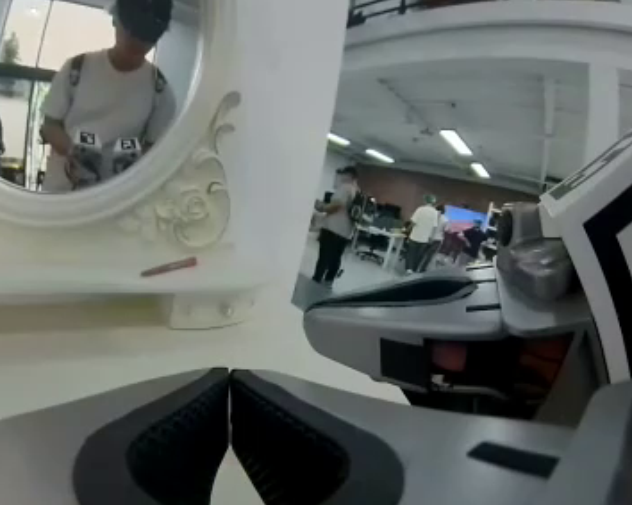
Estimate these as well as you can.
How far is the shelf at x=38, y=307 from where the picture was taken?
275 mm
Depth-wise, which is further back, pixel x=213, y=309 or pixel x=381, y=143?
pixel x=381, y=143
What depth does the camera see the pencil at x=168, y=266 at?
379 mm
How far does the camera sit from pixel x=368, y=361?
126 mm
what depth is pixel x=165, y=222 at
419 mm
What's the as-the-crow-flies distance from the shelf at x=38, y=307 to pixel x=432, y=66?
3119 mm
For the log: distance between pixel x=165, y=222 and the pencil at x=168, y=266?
94 mm
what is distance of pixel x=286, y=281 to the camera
793 mm
